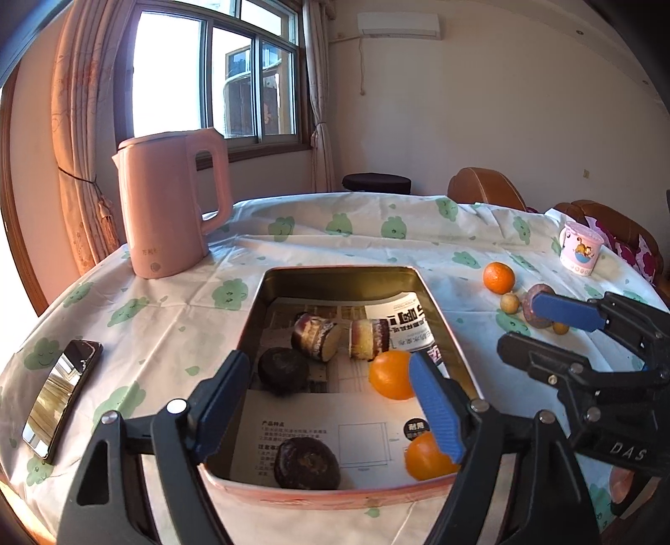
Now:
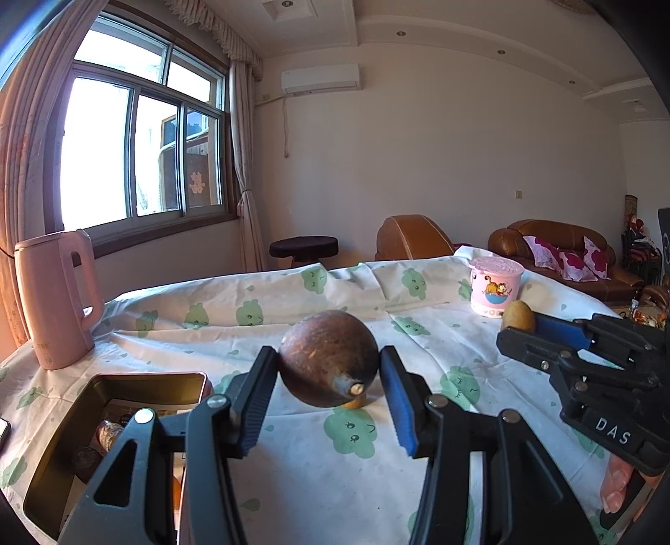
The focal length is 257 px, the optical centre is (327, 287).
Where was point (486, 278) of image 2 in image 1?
[578, 239]
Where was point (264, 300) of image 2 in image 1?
[407, 218]
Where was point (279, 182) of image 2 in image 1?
[354, 118]
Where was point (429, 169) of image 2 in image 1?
[504, 128]
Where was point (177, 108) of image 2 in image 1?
[251, 40]
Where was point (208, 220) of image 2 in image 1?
[282, 148]
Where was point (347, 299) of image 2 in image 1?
[476, 230]
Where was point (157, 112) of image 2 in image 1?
[230, 43]
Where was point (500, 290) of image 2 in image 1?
[586, 252]
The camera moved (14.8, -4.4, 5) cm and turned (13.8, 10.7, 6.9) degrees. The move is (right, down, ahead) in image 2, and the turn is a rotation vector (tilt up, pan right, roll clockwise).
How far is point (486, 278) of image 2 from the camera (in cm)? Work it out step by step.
Match in image 1: (578, 239)
Lens distortion: too large to triangulate
Estimated depth ~ 34.9 cm
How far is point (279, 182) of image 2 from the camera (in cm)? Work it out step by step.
Match in image 1: (354, 118)
Lens distortion: too large to triangulate
Estimated depth ~ 241.7 cm
